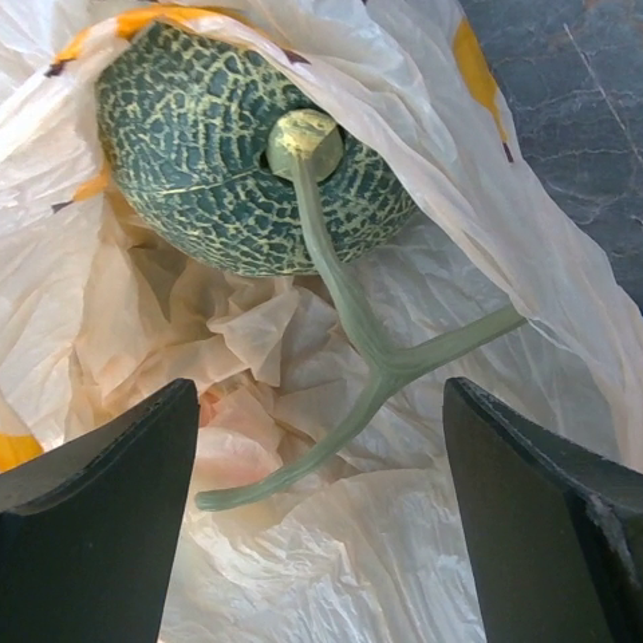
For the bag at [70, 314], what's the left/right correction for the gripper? The horizontal offset in the image from the tool tip to the bag is 8 cm left.
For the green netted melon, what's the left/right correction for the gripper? The horizontal offset in the image from the tool tip to the green netted melon is 3 cm left.
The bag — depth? The bag appears at a camera distance of 19 cm.
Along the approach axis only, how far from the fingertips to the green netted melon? The green netted melon lies ahead of the gripper tips, along the gripper axis, by 6 cm.
